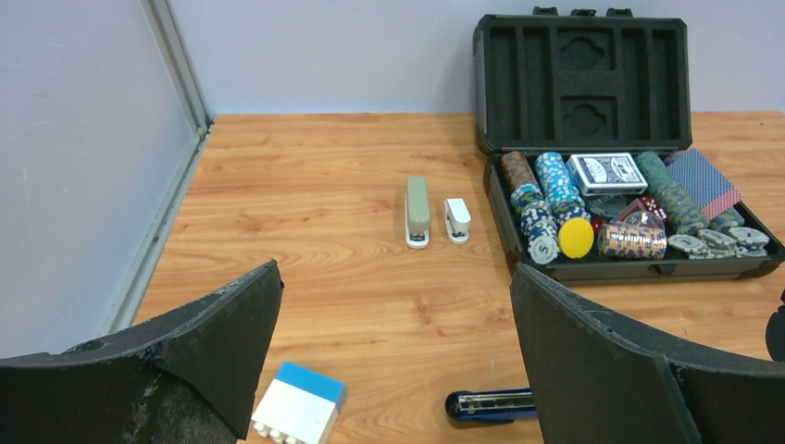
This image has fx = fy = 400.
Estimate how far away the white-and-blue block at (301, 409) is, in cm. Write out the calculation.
Actual size ≈ 6.7 cm
Opposite edges: (265, 393), (333, 424)
Size in pixels = √((333 − 265)² + (424 − 393)²) = 75 px
Distance = focal length × actual size ÷ size in pixels = 400 × 6.7 ÷ 75 = 35.7 cm
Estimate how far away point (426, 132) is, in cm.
69.8
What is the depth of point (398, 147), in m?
0.67
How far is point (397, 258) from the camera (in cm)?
50.9
